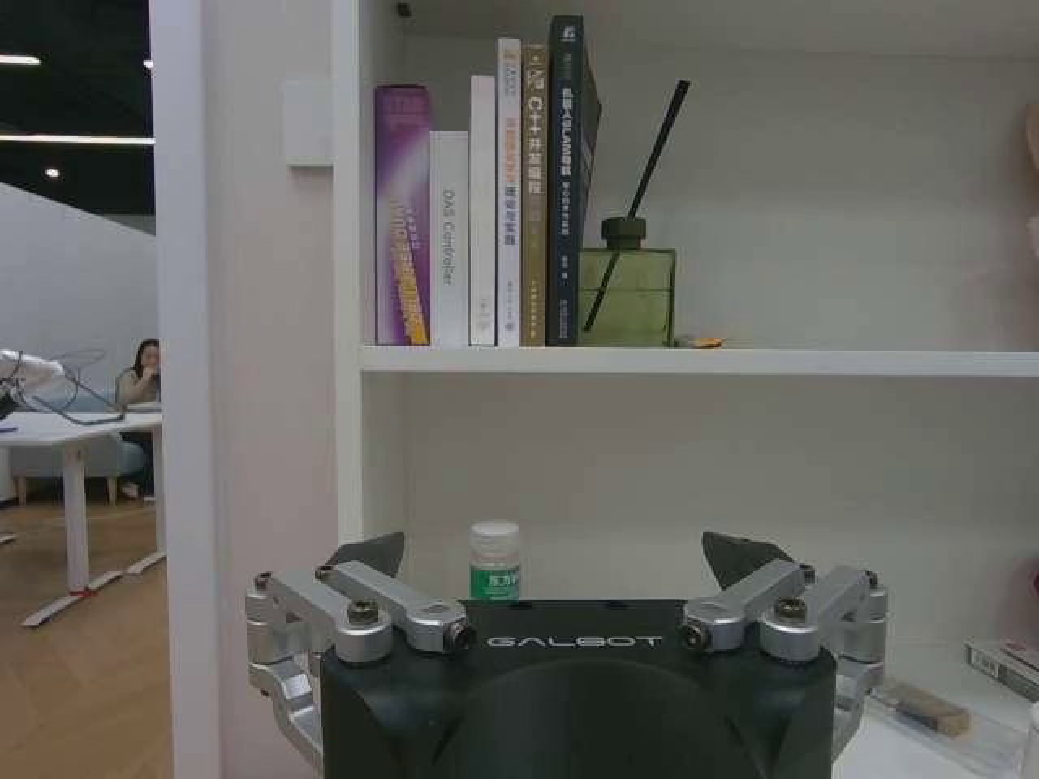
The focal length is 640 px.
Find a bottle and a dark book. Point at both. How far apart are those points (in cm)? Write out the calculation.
Bottle: at (492, 539), depth ~ 49.2 cm
Dark book: at (575, 109), depth ~ 49.8 cm
Gap in the image plane ~ 34.1 cm
Depth gap = 49.8 - 49.2 = 0.6 cm
Straight-line distance = sqrt(gap in the image plane**2 + depth gap**2) = sqrt(34.1**2 + 0.6**2) = 34.1 cm
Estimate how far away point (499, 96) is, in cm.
49.3
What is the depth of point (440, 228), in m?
0.504
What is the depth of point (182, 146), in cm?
65.9
